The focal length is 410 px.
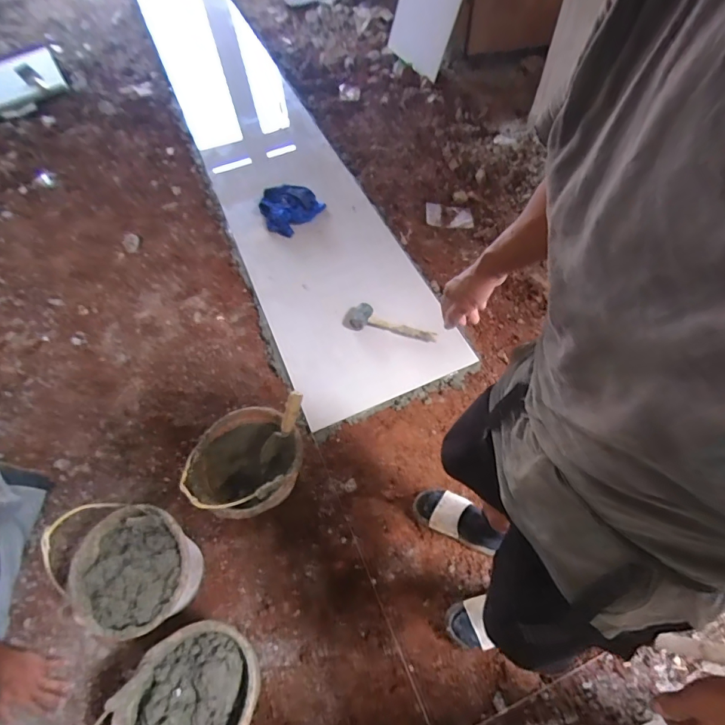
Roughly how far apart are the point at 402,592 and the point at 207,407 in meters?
0.811

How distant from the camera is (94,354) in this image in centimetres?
151.3

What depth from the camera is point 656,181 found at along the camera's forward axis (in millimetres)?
197

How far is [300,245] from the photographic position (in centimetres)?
169.6

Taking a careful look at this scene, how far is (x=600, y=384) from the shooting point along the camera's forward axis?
27.8 cm

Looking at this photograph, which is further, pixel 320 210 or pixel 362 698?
pixel 320 210

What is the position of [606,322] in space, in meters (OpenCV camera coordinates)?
(0.154, -0.026, 0.257)

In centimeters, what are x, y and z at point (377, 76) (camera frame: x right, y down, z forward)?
(8.7, -162.9, 234.3)

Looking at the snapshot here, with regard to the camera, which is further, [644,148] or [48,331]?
[48,331]

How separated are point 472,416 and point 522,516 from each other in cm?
21.9

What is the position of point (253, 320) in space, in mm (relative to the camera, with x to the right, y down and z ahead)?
(-406, -157, 1565)

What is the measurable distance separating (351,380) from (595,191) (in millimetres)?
1165

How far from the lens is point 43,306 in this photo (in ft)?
5.487

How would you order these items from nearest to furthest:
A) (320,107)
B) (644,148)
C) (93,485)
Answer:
1. (644,148)
2. (93,485)
3. (320,107)

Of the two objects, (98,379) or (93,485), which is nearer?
(93,485)

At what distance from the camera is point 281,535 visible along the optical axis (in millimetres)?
1156

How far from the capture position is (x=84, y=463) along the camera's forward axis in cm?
128.4

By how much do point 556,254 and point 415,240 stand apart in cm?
141.0

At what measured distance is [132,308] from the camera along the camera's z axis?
64.73 inches

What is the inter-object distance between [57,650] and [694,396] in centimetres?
141.0

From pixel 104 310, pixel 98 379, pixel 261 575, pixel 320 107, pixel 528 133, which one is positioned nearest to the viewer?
pixel 261 575

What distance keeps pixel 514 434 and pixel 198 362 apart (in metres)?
1.219

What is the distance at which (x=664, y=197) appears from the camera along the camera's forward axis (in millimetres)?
195
